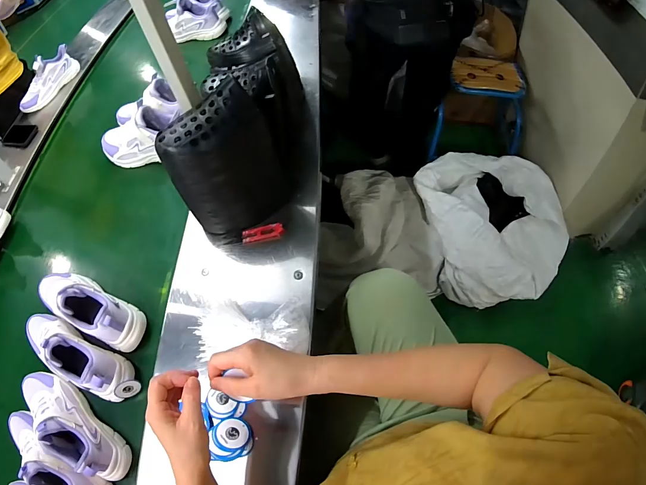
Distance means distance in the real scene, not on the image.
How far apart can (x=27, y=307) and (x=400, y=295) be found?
749 mm

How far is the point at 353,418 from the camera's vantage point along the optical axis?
61.1 cm

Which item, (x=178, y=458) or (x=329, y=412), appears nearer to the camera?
(x=178, y=458)

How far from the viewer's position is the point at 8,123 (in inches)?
31.44

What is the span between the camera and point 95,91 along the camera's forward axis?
94.4 centimetres

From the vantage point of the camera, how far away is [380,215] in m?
1.174

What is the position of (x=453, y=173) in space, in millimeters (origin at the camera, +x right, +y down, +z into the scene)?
(486, -236, 1257)

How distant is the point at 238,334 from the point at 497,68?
119.9 centimetres

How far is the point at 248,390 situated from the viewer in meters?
0.357

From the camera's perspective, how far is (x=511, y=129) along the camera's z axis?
1.392 m

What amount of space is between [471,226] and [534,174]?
12.04 inches

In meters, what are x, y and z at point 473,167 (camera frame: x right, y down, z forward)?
(0.544, -0.245, 1.200)

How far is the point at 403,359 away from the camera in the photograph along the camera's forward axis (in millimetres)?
367

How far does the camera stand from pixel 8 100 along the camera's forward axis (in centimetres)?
76.6

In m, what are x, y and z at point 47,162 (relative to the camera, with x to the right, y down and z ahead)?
(-0.772, -0.200, 0.789)

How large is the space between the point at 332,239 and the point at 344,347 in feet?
2.003

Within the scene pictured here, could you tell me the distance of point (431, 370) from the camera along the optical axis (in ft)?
1.165

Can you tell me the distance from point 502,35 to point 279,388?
1617 millimetres

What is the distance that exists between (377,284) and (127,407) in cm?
45.3
